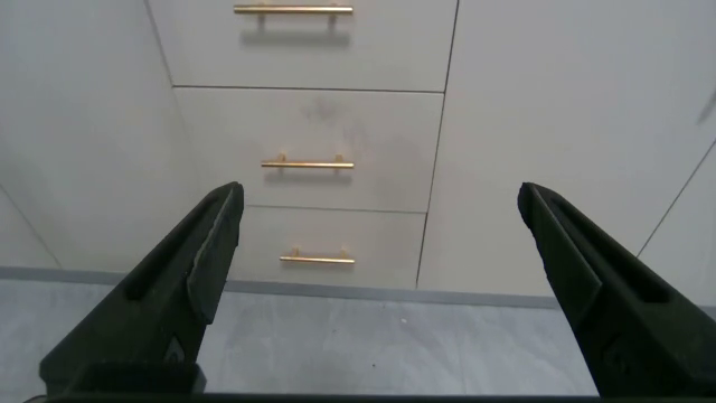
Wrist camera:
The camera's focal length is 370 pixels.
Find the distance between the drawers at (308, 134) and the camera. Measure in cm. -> about 58.1 centimeters
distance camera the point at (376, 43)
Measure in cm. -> about 49.4 centimeters
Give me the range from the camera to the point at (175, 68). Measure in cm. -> about 53.3 centimeters
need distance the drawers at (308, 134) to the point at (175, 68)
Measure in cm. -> about 21.6 centimeters
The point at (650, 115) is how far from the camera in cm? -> about 53.8 centimeters
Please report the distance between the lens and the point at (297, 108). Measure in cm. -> about 55.5 centimeters
